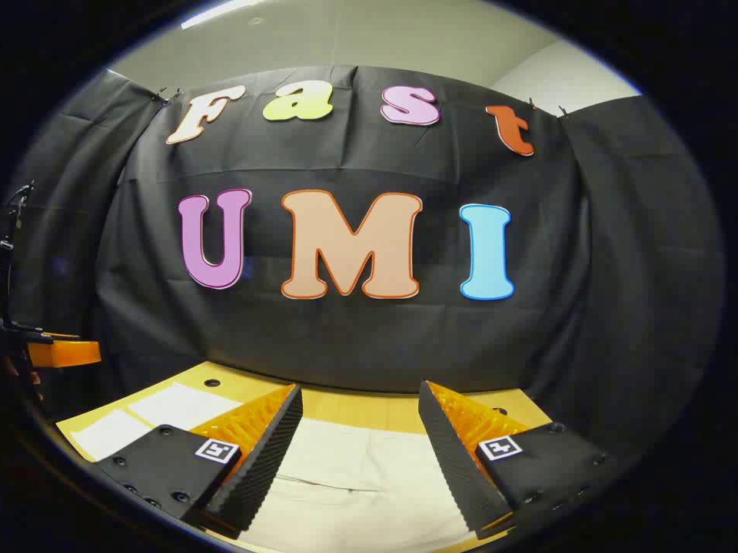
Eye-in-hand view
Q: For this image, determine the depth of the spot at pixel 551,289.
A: 56.6 cm
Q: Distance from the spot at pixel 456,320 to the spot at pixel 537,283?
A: 27.2 cm
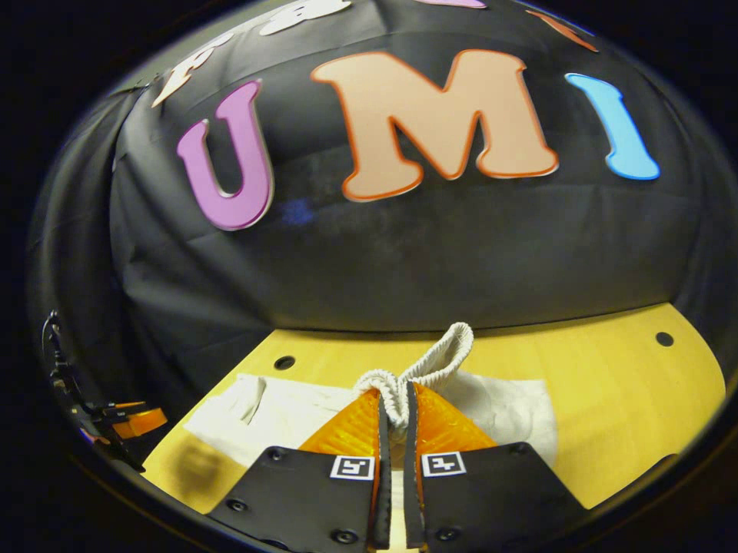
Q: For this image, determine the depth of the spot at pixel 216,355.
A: 69.9 cm
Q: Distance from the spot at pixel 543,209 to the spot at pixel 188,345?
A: 103.5 cm
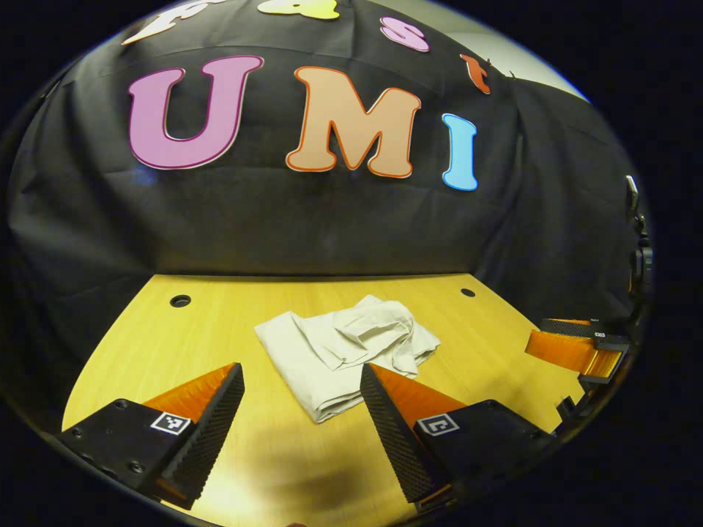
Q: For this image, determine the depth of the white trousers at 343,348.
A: 35.4 cm
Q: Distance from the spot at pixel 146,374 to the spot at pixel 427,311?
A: 64.2 cm
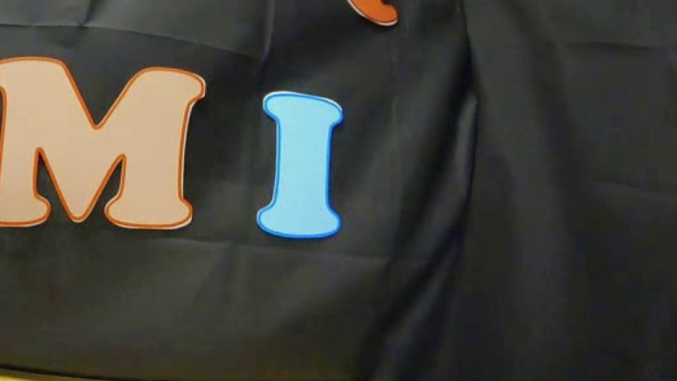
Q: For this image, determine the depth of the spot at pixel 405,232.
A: 81.5 cm
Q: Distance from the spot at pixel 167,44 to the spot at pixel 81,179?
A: 28.8 cm
